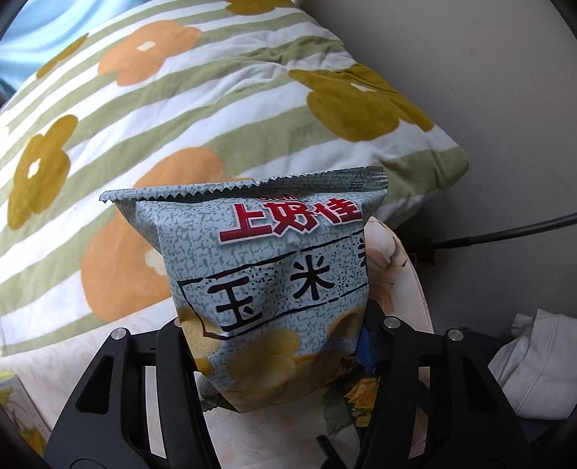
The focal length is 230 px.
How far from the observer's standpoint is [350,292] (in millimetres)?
81

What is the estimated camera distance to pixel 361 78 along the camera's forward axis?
380 mm

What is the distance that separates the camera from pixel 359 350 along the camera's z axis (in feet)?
0.274

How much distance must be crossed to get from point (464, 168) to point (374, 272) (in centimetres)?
35.8

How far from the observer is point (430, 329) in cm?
12.7

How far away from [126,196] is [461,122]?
2.081 feet

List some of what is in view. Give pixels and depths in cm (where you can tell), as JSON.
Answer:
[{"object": "black cable", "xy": [509, 231]}, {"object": "pillow", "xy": [177, 105], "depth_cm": 33.9}, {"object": "grey-blue chip bag", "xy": [272, 275], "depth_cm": 6.8}]

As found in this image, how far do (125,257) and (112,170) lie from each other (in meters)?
0.177

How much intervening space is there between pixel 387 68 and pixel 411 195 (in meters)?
0.468

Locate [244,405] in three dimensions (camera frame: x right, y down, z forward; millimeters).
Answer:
(-18, 73, 76)

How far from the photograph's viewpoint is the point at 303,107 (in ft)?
1.030

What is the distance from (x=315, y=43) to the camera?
15.77 inches

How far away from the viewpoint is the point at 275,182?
84mm

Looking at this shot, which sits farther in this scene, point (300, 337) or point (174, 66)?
point (174, 66)

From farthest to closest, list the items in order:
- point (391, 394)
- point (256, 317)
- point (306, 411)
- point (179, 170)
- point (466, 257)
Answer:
point (466, 257) → point (179, 170) → point (306, 411) → point (256, 317) → point (391, 394)

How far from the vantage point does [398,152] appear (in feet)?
1.032

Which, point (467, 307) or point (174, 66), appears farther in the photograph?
point (467, 307)

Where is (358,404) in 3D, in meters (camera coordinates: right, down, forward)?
(0.047, 0.115, 0.116)
